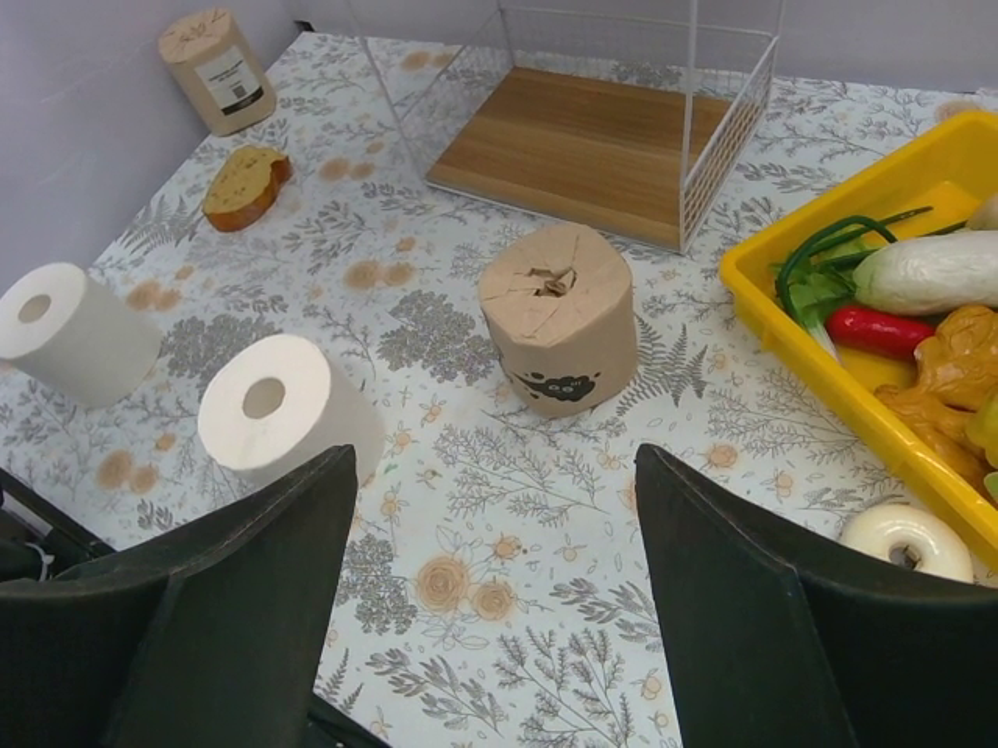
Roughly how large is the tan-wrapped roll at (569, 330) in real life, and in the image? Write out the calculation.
Physical size ≈ 13.9 cm
Edge pixels: (536, 231), (594, 404)
Size in the image = √((594 − 536)² + (404 − 231)²) = 182 px
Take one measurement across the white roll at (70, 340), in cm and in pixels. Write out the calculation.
Physical size ≈ 10.6 cm
Edge pixels: (41, 381), (108, 289)
Size in the image = √((108 − 41)² + (381 − 289)²) = 114 px
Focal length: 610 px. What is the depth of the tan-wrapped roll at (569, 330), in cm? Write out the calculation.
Depth = focal length × physical size ÷ size in the image = 610 × 13.9 ÷ 182 = 46.6 cm
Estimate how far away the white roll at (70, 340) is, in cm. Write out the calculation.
Depth = focal length × physical size ÷ size in the image = 610 × 10.6 ÷ 114 = 56.7 cm
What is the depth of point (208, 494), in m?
0.542
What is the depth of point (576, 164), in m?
0.612
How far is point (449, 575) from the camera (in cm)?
45.5
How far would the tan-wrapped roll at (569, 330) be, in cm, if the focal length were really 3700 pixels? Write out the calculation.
Depth = focal length × physical size ÷ size in the image = 3700 × 13.9 ÷ 182 = 282.6 cm
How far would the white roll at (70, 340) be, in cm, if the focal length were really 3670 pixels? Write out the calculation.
Depth = focal length × physical size ÷ size in the image = 3670 × 10.6 ÷ 114 = 341.2 cm
